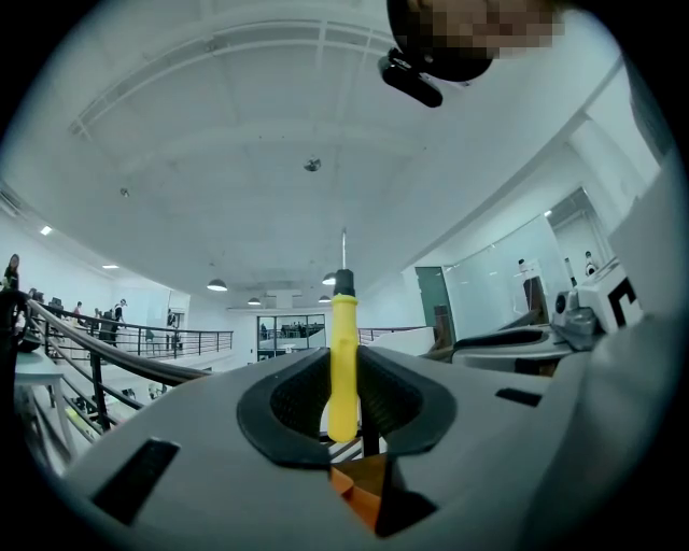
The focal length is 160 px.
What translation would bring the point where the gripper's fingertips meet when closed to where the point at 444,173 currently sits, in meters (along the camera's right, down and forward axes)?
(1.343, -1.371, 1.683)

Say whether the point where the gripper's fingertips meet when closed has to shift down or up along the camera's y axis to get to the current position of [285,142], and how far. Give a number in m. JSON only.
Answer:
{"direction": "up", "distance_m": 1.840}

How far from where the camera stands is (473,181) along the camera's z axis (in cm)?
141.8

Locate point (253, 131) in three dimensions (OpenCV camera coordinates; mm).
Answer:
(-1190, -1848, 1584)

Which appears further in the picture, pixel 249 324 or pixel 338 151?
pixel 249 324

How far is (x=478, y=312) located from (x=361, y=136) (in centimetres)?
435.4

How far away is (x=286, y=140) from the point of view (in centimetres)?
180.6

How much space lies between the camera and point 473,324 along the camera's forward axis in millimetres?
3287

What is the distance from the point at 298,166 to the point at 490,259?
430.2 centimetres

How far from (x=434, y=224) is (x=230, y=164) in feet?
10.50

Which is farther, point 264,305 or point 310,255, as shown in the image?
point 264,305

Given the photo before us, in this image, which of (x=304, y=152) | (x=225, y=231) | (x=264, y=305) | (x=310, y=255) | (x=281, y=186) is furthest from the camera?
(x=264, y=305)

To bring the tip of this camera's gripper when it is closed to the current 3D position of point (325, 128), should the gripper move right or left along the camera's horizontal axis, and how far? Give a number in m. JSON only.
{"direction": "left", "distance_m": 0.245}

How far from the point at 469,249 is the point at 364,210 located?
2.81 metres

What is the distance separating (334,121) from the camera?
64.55 inches

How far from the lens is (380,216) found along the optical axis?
3549 millimetres

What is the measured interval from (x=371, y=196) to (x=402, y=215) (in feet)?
2.28

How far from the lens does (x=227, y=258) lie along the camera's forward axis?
4169 millimetres

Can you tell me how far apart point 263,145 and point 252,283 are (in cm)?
526.3

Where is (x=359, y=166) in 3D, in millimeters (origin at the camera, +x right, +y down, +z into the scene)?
(246, -1691, 2339)

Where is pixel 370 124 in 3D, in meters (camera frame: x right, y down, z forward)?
(0.359, -1.950, 1.699)

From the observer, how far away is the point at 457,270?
12.696ft

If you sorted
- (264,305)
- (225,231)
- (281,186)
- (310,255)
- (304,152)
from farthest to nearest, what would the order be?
(264,305)
(310,255)
(225,231)
(281,186)
(304,152)

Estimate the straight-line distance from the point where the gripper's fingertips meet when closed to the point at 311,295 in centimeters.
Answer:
702.8

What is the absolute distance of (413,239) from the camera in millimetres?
2623

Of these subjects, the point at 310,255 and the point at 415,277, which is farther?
the point at 310,255

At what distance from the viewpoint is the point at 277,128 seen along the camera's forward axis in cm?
162.2
